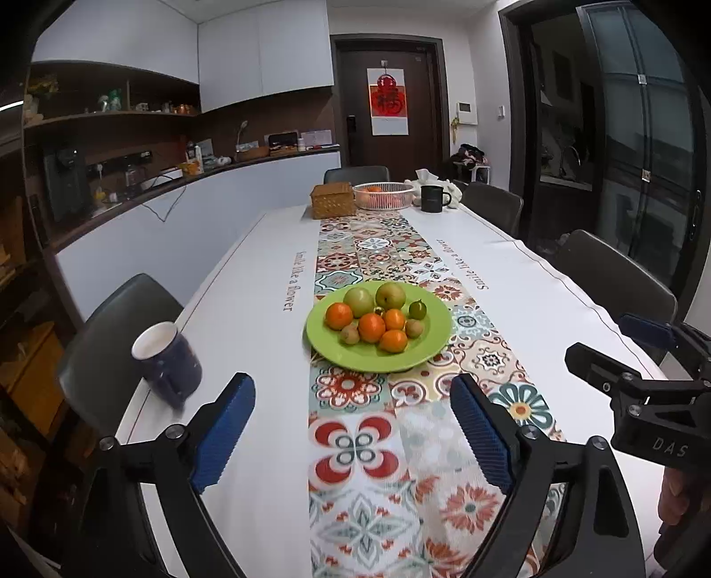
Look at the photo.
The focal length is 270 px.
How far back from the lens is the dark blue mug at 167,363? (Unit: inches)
around 11.0 in

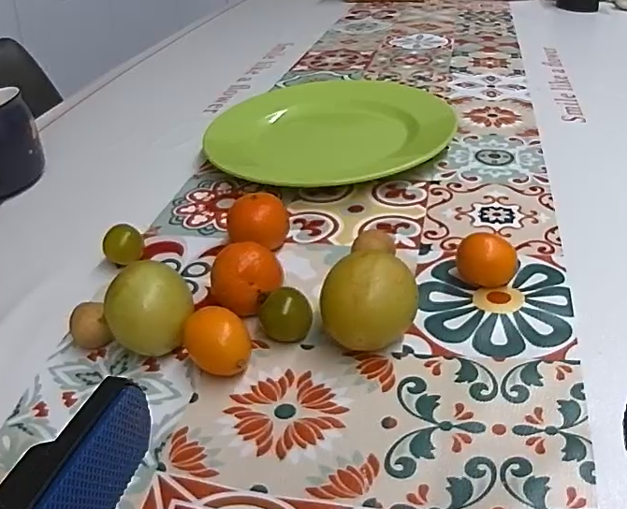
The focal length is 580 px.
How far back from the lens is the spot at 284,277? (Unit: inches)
around 13.7 in

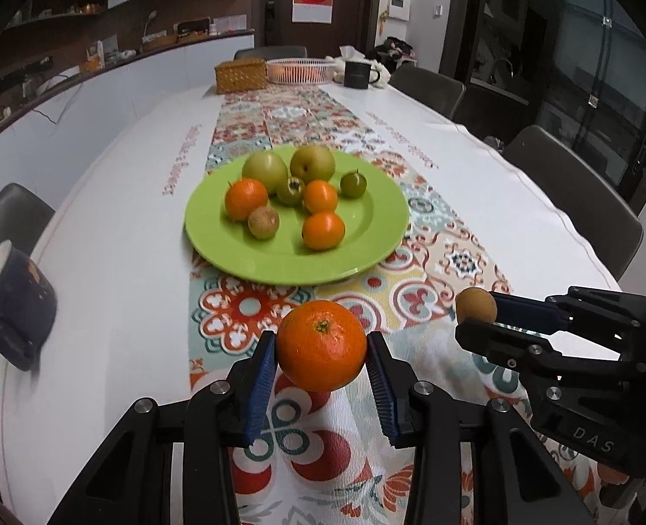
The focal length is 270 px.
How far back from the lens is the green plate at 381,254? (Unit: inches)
around 8.0 in

